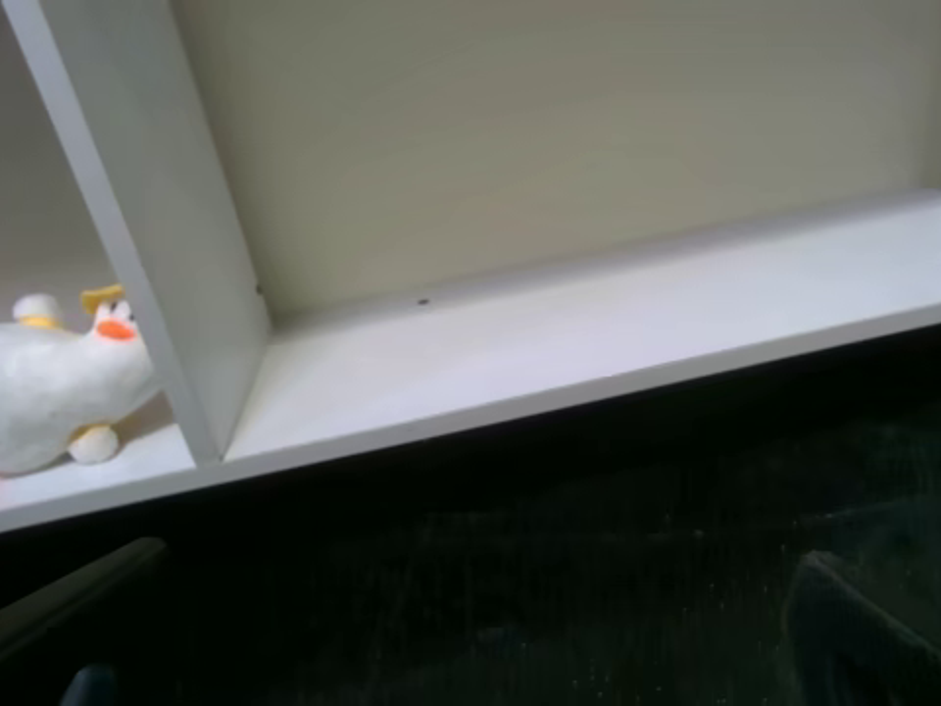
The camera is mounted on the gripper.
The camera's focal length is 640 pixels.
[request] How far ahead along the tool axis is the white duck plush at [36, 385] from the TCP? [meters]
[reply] ~0.188 m.
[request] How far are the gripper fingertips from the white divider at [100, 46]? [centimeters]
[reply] ~28.7 cm.
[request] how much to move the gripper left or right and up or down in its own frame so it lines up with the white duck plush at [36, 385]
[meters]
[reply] Left: 0.220 m, down: 0.083 m.
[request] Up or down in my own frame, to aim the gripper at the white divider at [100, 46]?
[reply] Up.
